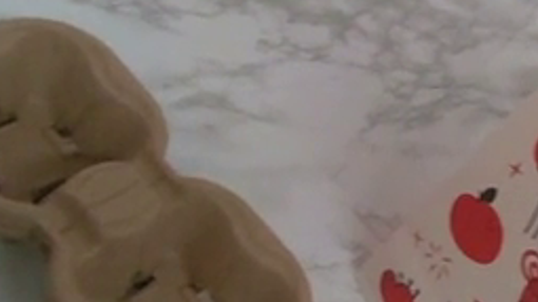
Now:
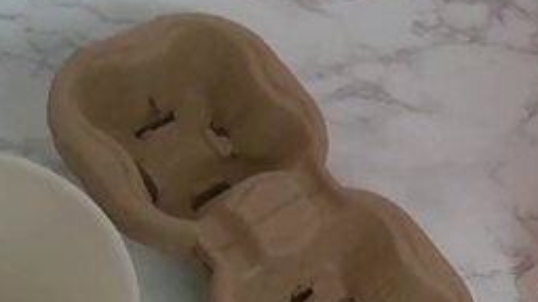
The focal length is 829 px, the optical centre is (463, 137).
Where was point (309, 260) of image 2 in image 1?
[149, 246]
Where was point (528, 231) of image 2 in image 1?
[367, 227]
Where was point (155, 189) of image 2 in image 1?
out of view
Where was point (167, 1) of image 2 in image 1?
[12, 14]
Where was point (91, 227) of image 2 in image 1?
out of view
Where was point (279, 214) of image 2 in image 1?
[118, 198]
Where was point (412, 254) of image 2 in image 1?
[248, 237]
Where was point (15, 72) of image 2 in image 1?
out of view
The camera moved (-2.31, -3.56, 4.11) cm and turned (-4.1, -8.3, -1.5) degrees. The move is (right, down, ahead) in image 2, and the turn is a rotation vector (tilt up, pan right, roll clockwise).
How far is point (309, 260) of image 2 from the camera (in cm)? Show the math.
In image 1: (149, 246)
Lens distortion: small
With the camera's turn undone = (149, 246) rotated by (4.1, 8.3, 1.5) degrees = (280, 176)
Shift in y = 176 - 260 = -84 px
Pixels from centre = 176 - 137 = 39 px
Depth = (focal length × move down - pixels from centre × move ahead) / shift = (829 × (-3.56) - 39 × 4.11) / (-84) = (-2951.24 - 160.29) / (-84) = -3111.53 / (-84) = 37.0 cm
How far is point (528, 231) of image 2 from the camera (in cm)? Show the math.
In image 1: (367, 227)
Lens distortion: small
With the camera's turn undone = (367, 227) rotated by (4.1, 8.3, 1.5) degrees = (486, 166)
Shift in y = 166 - 231 = -65 px
Pixels from centre = 166 - 137 = 29 px
Depth = (focal length × move down - pixels from centre × move ahead) / shift = (829 × (-3.56) - 29 × 4.11) / (-65) = (-2951.24 - 119.19) / (-65) = -3070.43 / (-65) = 47.2 cm
